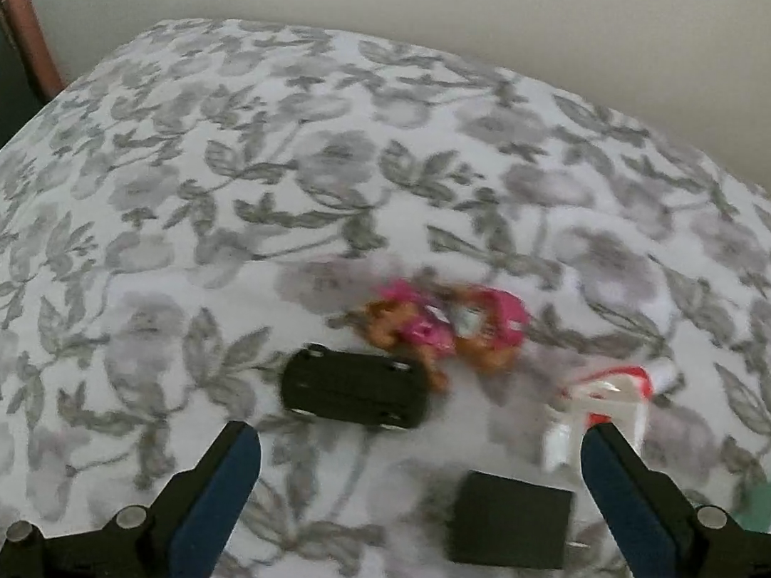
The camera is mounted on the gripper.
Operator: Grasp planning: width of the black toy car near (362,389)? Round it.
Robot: 0.03 m
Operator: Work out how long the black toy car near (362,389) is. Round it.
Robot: 0.07 m
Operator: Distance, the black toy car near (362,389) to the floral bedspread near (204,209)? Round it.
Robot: 0.19 m
